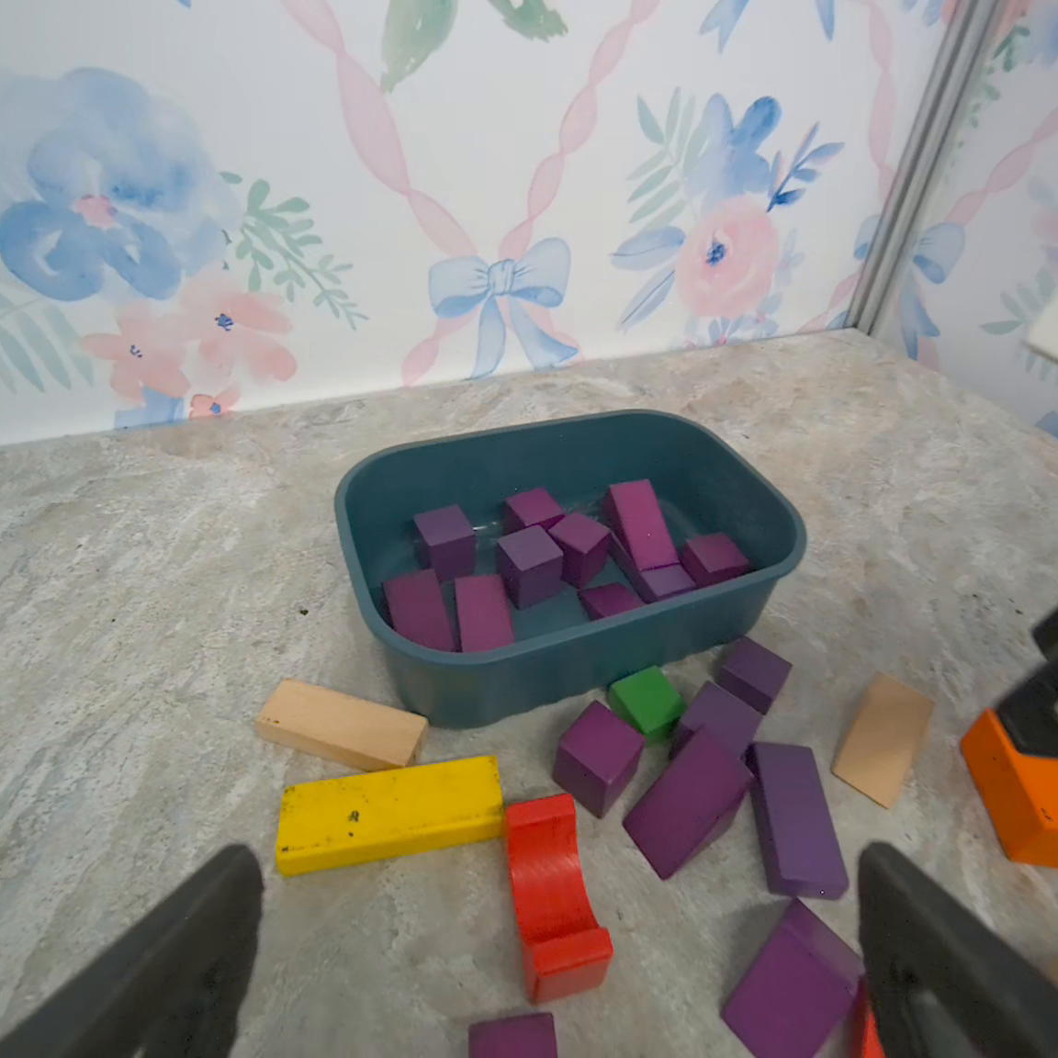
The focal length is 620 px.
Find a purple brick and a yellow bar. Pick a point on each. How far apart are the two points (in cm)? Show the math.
Purple brick: at (602, 746), depth ≈ 27.0 cm
Yellow bar: at (405, 811), depth ≈ 25.4 cm
Gap across the image ≈ 8.4 cm
Depth gap = 27.0 - 25.4 = 1.6 cm
Straight-line distance = √(gap across the image² + depth gap²) = √(8.4² + 1.6²) = 8.6 cm
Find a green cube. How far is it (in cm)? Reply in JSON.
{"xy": [644, 696], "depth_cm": 30.9}
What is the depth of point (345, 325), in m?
0.533
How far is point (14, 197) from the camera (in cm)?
39.8
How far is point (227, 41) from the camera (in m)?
0.405
